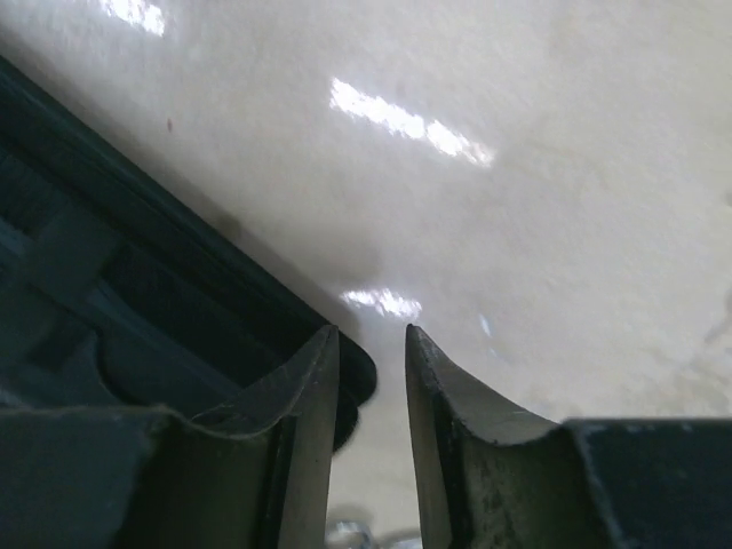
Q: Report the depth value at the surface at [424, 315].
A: 18 cm
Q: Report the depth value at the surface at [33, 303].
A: 14 cm
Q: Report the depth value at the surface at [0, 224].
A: 13 cm
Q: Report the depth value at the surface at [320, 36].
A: 14 cm
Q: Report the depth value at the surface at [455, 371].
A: 10 cm
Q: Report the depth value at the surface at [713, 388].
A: 23 cm
